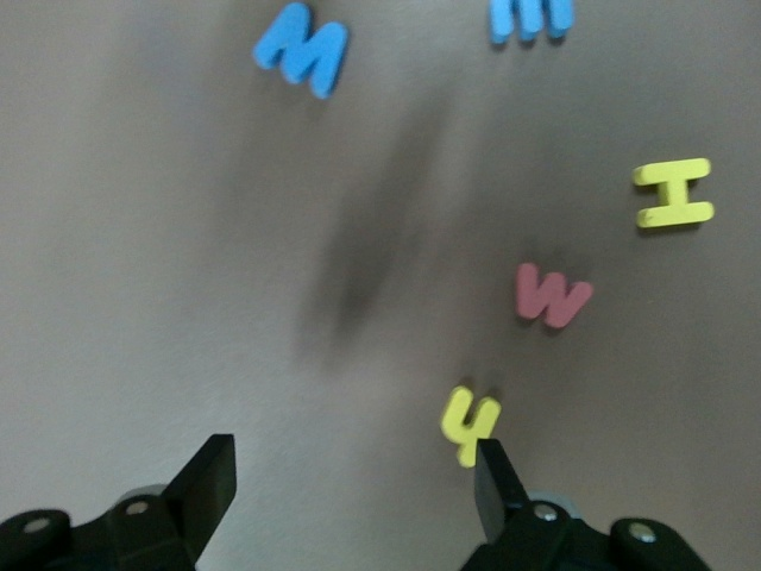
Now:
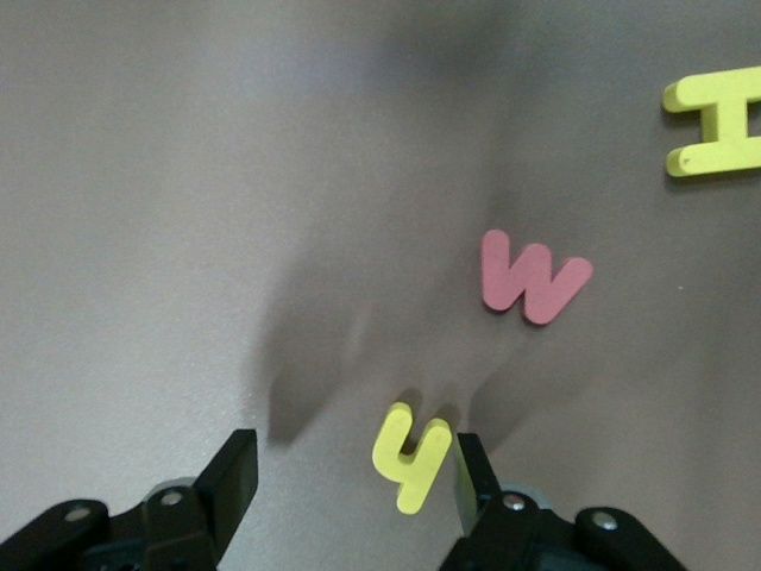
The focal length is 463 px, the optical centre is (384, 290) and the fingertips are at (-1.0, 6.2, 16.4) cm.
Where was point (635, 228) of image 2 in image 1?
[619, 262]
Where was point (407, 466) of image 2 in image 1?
[468, 431]
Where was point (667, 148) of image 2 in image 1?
[636, 208]
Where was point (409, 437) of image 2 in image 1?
[469, 411]
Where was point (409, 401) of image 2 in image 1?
[468, 385]
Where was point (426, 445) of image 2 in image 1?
[481, 415]
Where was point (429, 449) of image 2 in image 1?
[484, 418]
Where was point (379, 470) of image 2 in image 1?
[446, 434]
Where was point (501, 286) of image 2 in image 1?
[532, 302]
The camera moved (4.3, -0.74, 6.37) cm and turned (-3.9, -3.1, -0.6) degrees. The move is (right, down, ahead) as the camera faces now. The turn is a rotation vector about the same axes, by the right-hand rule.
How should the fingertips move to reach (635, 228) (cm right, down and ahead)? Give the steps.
Match in image 1: (619, 262)
Lens distortion: small
Corrected for the turn = (619, 262) rotated by (3.9, 3.1, 0.6) degrees = (654, 232)
Shift in x = 654 - 635 = 19 px
Pixels from centre = 654 - 384 = 270 px
Depth = (focal length × move right - pixels from centre × move ahead) / shift = (463 × 4.3 - 270 × 6.37) / 19 = (1990.9 - 1719.9) / 19 = 271 / 19 = 14.3 cm
Right of the camera = (x - centre x) × depth / focal length = (635 - 384) × 14.3 / 463 = 7.8 cm
Down from the camera = (y - centre y) × depth / focal length = (228 - 290) × 14.3 / 463 = -1.9 cm
Offset = (right, down, depth) - fingertips = (7.8, -1.9, 14.3) - (-1.0, 6.2, 16.4) = (8.8, -8.1, -2.1) cm
Would closing now pinch that exact spot? no
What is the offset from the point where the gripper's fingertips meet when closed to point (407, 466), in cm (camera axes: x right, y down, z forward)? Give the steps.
Match in image 1: (468, 431)
Lens distortion: small
Corrected for the turn = (468, 431) rotated by (3.9, 3.1, 0.6) degrees = (491, 400)
Shift in x = 491 - 407 = 84 px
Pixels from centre = 491 - 384 = 107 px
Depth = (focal length × move right - pixels from centre × move ahead) / shift = (463 × 4.3 - 107 × 6.37) / 84 = (1990.9 - 681.59) / 84 = 1309.31 / 84 = 15.6 cm
Right of the camera = (x - centre x) × depth / focal length = (407 - 384) × 15.6 / 463 = 0.8 cm
Down from the camera = (y - centre y) × depth / focal length = (466 - 290) × 15.6 / 463 = 5.9 cm
Offset = (right, down, depth) - fingertips = (0.8, 5.9, 15.6) - (-1.0, 6.2, 16.4) = (1.8, -0.3, -0.8) cm
Would closing now pinch that exact spot? yes
